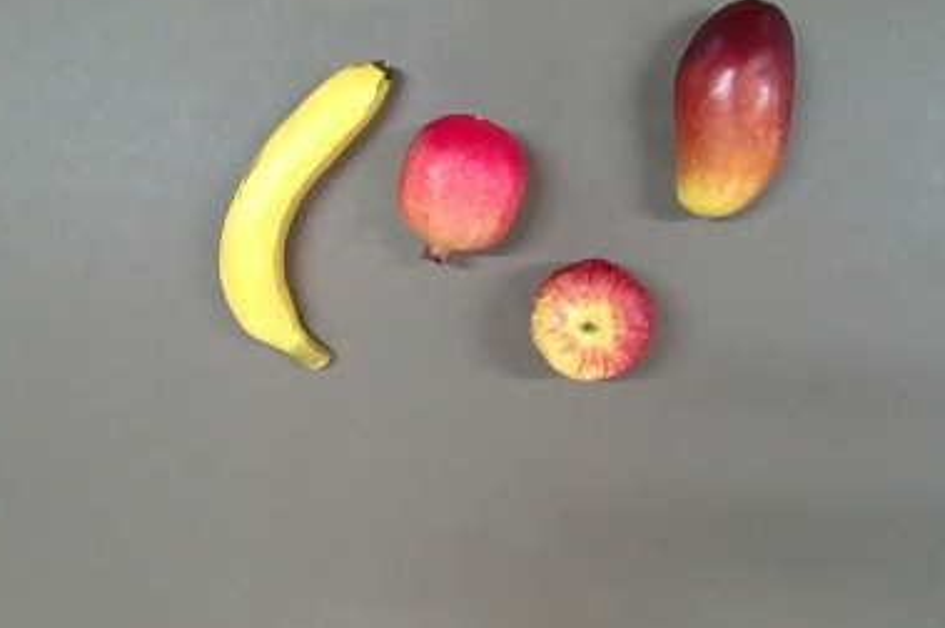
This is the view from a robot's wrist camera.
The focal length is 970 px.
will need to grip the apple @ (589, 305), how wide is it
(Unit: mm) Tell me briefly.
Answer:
The apple @ (589, 305) is roughly 70 mm across.
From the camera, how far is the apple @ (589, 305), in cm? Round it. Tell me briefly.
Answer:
The camera is separated from the apple @ (589, 305) by 55 cm.
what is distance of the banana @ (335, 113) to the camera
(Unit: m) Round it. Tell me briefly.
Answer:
Looking through the camera, the banana @ (335, 113) is about 0.57 m away.
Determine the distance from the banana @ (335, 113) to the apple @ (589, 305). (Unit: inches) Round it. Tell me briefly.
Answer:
The real-world distance between the banana @ (335, 113) and the apple @ (589, 305) is approximately 7 in.
